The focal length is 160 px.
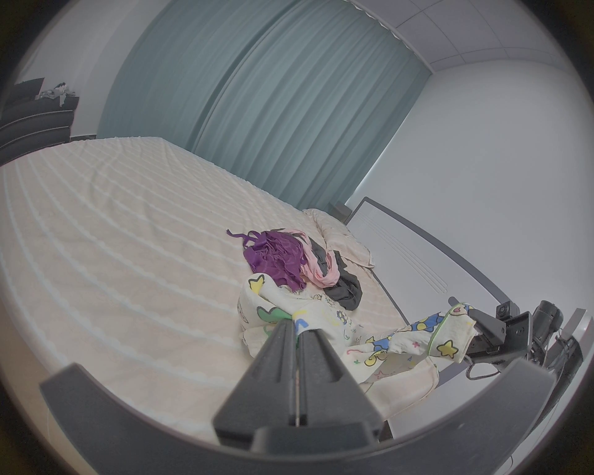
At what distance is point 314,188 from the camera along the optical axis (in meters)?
1.743

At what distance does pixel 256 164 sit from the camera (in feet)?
4.867

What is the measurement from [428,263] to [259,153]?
162.0cm

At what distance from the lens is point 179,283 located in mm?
286

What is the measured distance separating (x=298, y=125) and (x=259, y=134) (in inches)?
15.16

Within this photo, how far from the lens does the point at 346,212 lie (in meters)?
1.677

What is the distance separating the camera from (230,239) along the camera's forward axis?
0.517 m

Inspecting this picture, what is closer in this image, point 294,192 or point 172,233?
point 172,233

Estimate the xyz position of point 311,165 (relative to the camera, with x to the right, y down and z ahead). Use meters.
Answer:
(0.159, -0.737, 1.558)

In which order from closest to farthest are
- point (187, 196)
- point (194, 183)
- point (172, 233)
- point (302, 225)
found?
1. point (172, 233)
2. point (187, 196)
3. point (194, 183)
4. point (302, 225)

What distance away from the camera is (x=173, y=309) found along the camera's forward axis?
9.22 inches

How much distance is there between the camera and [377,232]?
1180 millimetres

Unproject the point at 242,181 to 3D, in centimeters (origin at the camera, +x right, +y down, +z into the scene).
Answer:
(-42.9, -44.9, 119.9)

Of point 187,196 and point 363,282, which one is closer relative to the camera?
point 187,196

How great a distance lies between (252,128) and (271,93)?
382 millimetres

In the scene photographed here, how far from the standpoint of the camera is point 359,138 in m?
1.498

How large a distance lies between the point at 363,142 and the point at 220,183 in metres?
1.527

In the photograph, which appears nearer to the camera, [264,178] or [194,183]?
[194,183]

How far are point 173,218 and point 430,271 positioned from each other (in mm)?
1171

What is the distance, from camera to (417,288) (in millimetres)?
729

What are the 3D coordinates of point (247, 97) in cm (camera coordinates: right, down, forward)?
(-45.8, -130.4, 116.7)

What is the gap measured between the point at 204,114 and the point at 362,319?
77.79 inches

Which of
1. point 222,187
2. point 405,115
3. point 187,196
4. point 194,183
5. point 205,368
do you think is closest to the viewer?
point 205,368
